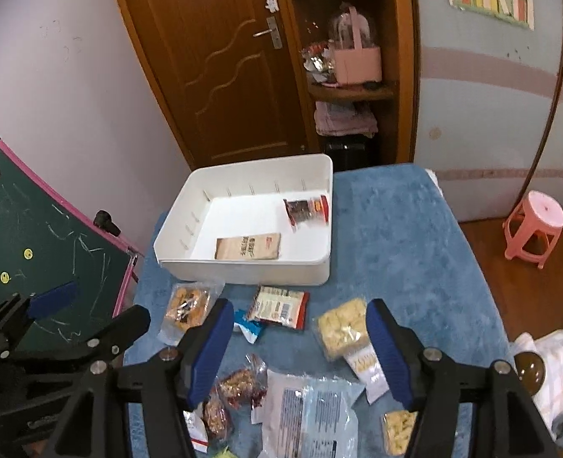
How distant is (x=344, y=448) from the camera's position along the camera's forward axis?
0.218 metres

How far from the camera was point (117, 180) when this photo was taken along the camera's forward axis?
1045 millimetres

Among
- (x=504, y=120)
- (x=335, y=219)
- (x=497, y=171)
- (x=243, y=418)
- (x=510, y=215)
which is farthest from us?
(x=510, y=215)

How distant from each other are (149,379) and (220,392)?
310 millimetres

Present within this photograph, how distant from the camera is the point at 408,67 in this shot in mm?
607

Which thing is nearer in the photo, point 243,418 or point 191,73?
point 243,418

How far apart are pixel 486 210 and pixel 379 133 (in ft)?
2.429

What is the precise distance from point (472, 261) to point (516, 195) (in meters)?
1.146

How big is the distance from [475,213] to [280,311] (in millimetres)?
1280

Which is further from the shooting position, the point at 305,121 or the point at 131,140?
the point at 305,121

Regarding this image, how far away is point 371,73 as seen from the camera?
789mm

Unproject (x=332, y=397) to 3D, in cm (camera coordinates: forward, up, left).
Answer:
(25.8, -20.4, -5.9)

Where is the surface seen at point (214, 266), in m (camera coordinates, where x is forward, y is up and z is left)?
(0.390, -0.058, 0.105)

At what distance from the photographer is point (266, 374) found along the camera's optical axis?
0.329 m

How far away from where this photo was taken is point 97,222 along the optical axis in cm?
66.0

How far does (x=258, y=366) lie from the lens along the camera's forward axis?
0.340 metres

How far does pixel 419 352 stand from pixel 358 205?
0.449 meters

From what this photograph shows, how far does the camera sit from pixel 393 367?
70mm

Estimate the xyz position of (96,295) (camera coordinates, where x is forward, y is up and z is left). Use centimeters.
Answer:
(59.8, -18.9, 55.2)

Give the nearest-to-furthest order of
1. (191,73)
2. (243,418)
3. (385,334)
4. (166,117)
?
(385,334) < (243,418) < (191,73) < (166,117)

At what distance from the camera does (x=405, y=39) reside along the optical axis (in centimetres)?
53.6

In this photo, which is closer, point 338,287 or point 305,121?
point 338,287

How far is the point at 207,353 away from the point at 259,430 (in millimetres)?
308
